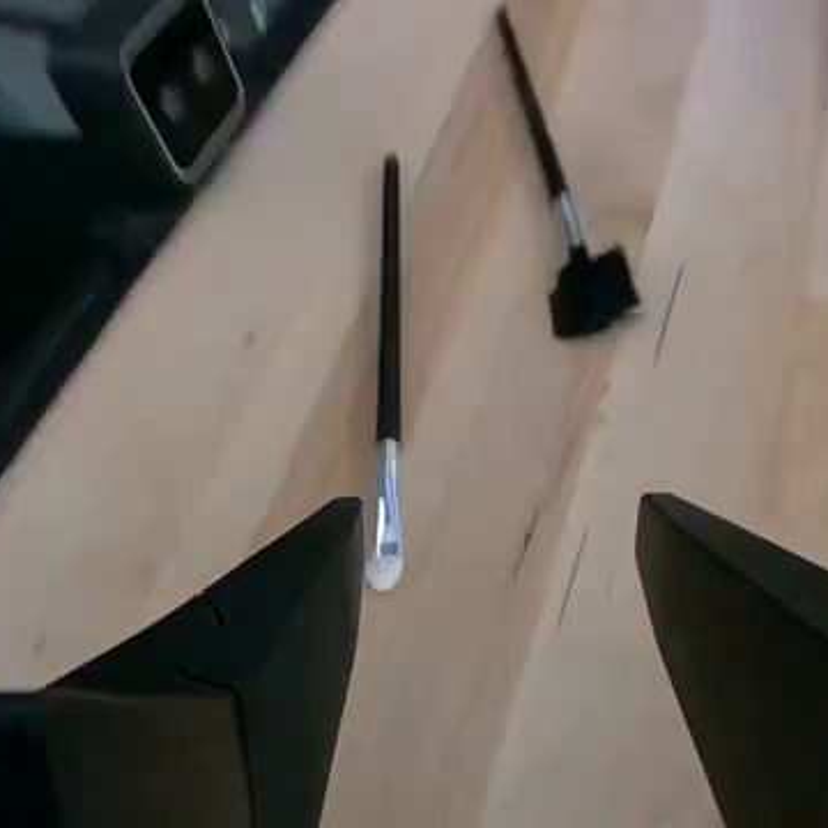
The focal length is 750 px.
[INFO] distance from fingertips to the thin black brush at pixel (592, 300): 112 mm
